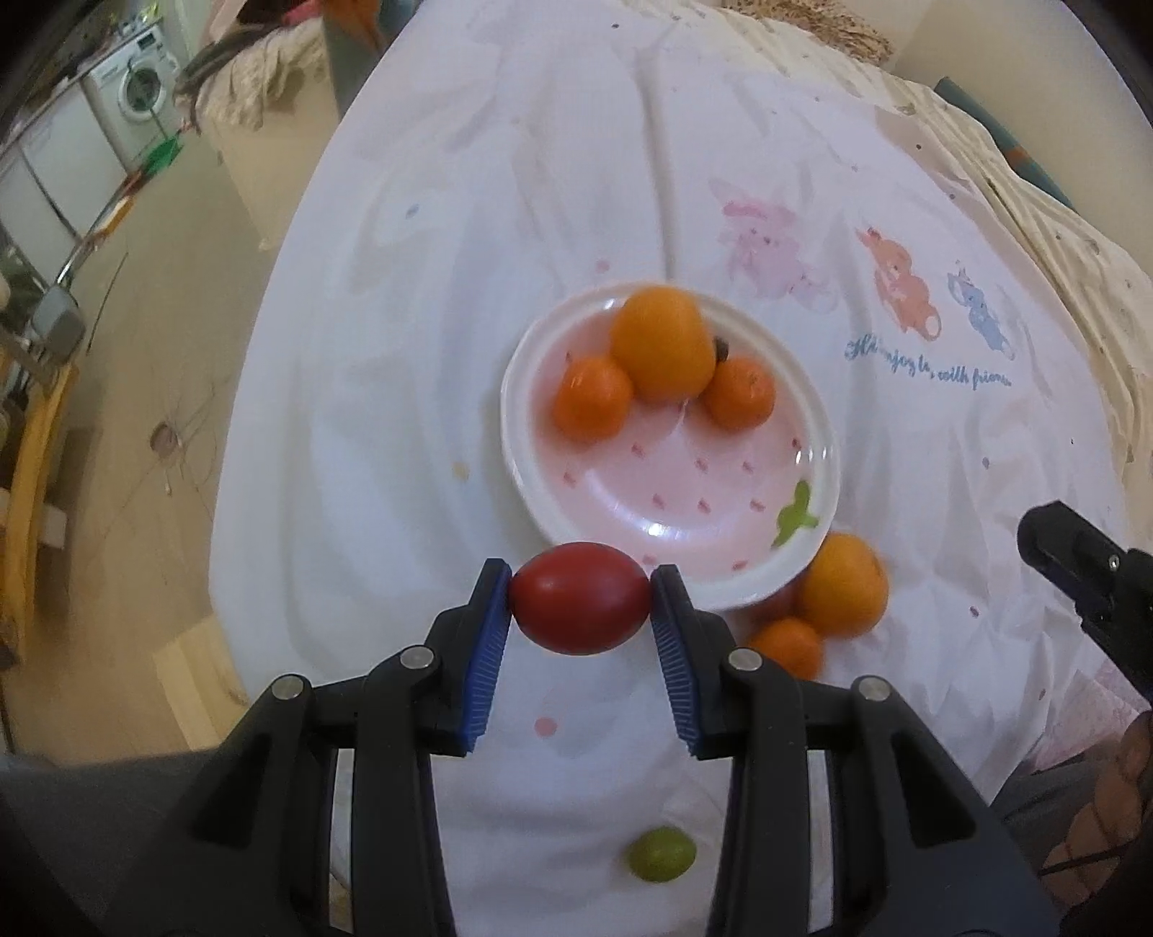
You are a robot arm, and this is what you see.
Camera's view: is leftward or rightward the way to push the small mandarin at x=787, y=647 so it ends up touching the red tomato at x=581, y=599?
Leftward

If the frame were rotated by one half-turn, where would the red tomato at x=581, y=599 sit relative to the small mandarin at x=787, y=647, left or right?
Right

